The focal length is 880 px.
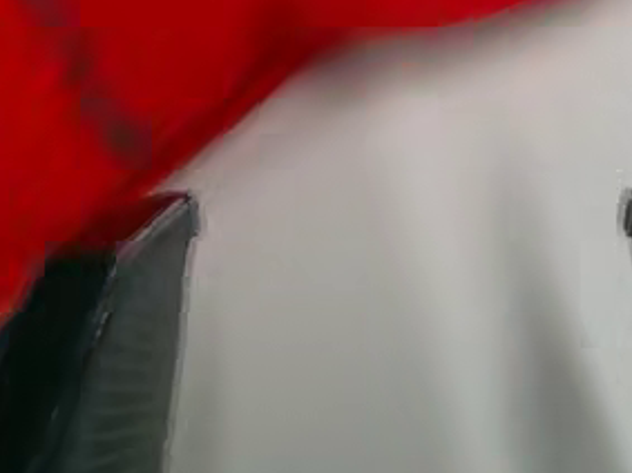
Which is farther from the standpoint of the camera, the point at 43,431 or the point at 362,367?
the point at 362,367

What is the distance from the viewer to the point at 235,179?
0.150 meters

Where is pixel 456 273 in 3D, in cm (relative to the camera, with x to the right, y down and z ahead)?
(2.2, 0.6, 13.9)

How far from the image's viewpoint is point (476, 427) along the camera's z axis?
128 millimetres

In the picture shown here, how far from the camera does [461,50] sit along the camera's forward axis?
0.155 metres

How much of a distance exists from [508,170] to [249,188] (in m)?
0.044

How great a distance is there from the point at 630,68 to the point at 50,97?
0.104m

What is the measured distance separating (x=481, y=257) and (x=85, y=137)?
71mm

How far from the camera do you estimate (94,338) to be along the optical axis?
0.070 meters

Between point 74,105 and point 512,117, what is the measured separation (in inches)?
3.05

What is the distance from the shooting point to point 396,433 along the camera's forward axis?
13.0 centimetres

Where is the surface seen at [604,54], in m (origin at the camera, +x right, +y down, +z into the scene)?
(0.052, -0.032, 0.152)

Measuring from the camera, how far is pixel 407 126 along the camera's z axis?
0.151m

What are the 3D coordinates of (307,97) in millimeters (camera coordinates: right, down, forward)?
(-2, -25, 154)

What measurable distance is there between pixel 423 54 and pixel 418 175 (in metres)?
0.024

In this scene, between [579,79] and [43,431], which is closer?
[43,431]

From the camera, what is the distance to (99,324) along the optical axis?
7.1 centimetres

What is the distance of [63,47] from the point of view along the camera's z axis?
0.528 ft

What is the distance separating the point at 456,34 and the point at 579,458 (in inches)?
2.98

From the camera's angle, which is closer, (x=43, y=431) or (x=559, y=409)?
(x=43, y=431)

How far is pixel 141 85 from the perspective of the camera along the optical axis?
15.8 cm
